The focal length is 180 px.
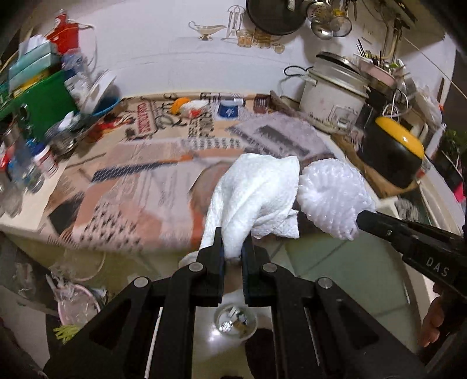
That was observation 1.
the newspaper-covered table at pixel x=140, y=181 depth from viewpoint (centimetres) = 31.4
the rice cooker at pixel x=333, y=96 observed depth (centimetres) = 45.9
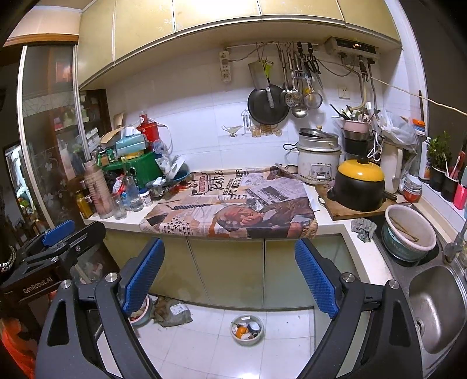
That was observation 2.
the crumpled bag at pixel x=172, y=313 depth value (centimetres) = 94.5
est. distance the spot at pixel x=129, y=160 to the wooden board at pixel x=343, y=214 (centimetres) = 110.8
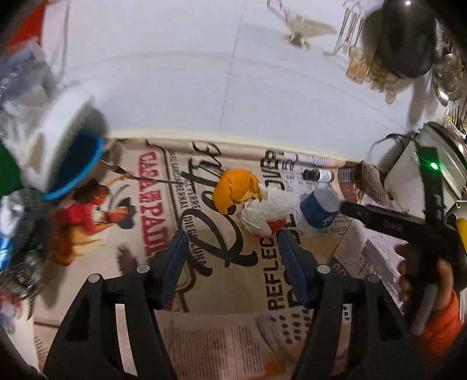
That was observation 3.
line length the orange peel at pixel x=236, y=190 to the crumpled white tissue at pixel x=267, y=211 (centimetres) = 5.7
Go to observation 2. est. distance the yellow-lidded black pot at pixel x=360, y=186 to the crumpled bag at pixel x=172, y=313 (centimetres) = 125.9
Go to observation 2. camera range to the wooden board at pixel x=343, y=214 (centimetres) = 56.8
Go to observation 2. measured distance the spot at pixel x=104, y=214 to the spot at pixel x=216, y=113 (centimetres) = 87.4
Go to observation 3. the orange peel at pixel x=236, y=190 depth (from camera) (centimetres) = 25.7
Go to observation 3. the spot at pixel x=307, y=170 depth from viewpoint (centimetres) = 35.5
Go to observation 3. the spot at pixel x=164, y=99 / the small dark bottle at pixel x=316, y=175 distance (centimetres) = 32.7
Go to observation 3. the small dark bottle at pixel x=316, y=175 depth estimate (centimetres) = 34.8
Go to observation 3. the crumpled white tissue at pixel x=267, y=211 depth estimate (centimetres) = 22.6
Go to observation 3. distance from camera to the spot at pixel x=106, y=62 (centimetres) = 18.4
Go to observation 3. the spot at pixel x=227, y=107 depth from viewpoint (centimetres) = 28.6
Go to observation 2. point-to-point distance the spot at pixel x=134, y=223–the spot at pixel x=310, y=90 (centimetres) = 110.8
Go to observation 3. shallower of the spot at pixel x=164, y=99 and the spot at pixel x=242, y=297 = spot at pixel x=242, y=297
